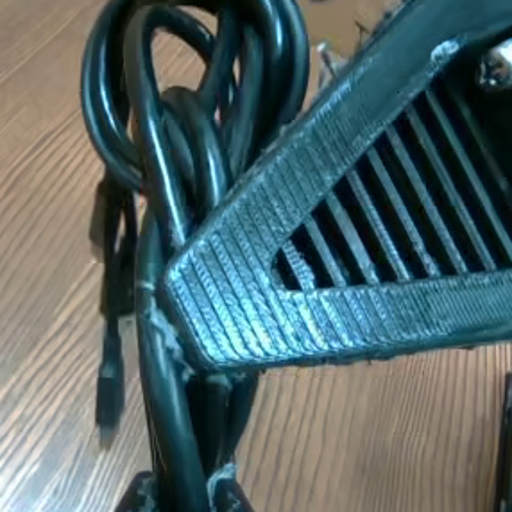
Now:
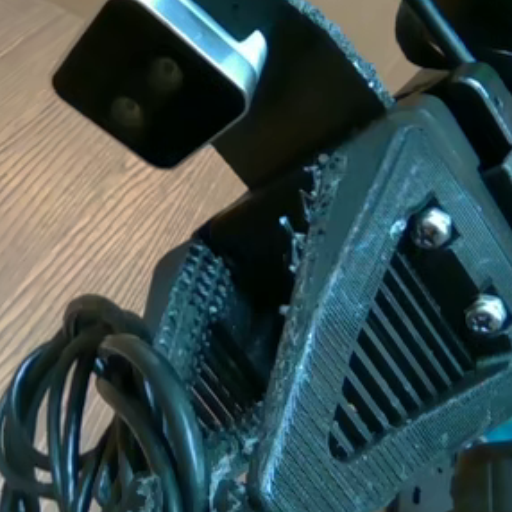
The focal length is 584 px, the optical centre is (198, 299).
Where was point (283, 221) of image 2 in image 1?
moved
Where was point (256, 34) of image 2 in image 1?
out of view
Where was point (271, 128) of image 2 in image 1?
moved
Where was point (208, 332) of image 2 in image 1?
moved
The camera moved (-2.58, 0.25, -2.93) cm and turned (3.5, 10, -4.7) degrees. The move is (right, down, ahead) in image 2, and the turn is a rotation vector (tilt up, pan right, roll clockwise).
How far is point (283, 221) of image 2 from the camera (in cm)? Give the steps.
Match in image 1: it moved, so can't triangulate
Estimated depth ~ 15.1 cm
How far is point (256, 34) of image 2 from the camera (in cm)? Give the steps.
Match in image 1: out of view, so can't triangulate
Estimated depth ~ 13.9 cm
